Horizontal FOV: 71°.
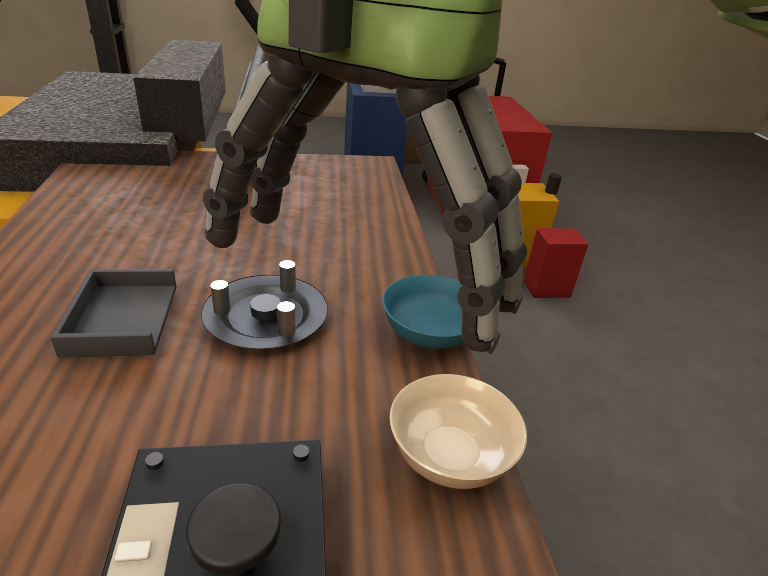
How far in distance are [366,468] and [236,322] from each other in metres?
0.304

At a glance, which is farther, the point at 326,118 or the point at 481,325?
the point at 326,118

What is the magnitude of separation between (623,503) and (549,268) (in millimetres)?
1050

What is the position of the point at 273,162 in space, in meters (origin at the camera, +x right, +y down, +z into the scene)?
(-0.059, -0.067, 0.290)

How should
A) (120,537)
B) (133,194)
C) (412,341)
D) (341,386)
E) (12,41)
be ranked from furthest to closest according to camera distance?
(12,41) → (133,194) → (412,341) → (341,386) → (120,537)

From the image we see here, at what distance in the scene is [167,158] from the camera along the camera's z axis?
1.220 metres

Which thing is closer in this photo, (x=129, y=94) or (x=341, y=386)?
(x=341, y=386)

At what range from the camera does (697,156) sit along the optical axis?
428.8 cm

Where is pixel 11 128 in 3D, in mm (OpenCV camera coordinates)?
(-830, -355, 1209)

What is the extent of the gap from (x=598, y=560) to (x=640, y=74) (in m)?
4.283

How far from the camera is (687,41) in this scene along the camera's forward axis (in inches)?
174.14

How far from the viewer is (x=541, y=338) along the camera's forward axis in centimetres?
219.6

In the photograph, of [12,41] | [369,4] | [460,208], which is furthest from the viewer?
[12,41]

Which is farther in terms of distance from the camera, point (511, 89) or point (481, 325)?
point (511, 89)

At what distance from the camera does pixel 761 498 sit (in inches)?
64.24

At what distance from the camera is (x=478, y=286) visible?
0.726 ft

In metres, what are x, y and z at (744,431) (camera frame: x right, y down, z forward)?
(1.233, 0.491, 1.855)

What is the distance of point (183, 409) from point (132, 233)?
45.9 centimetres

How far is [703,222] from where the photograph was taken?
10.681 ft

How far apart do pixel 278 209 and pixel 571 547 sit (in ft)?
4.818

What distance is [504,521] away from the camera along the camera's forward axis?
554mm

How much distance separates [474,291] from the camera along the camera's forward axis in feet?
0.733

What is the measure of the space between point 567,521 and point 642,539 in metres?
0.202
